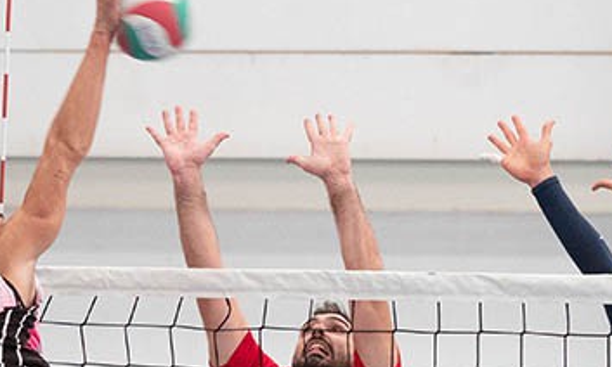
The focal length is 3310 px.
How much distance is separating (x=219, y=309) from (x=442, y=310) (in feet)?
25.0

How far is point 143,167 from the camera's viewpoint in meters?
18.5

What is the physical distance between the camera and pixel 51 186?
851 cm

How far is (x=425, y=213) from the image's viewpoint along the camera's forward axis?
1830 cm

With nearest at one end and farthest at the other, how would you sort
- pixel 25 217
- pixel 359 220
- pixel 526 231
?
pixel 25 217 → pixel 359 220 → pixel 526 231

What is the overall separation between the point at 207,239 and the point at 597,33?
308 inches

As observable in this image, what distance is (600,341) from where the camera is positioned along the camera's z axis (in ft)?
59.9

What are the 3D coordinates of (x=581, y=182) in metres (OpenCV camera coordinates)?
(1.49, 0.00, 17.94)

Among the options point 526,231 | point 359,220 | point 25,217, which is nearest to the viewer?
point 25,217

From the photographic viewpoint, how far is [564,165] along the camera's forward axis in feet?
59.0

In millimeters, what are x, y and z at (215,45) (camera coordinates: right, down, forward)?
(-507, -775, 18664)

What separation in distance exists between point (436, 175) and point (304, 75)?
1.02m

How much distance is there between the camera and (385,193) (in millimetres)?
18205

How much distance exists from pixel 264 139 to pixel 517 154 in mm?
8370

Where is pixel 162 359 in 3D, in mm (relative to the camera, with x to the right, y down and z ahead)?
(-811, 991, 18643)

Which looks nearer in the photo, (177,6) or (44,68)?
(177,6)

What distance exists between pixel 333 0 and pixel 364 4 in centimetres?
18

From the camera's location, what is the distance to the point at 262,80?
18.7 metres

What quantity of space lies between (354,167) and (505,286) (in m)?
8.30

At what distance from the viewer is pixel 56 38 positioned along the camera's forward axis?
61.6 ft

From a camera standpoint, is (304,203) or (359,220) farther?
(304,203)

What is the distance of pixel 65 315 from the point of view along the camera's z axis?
18619mm
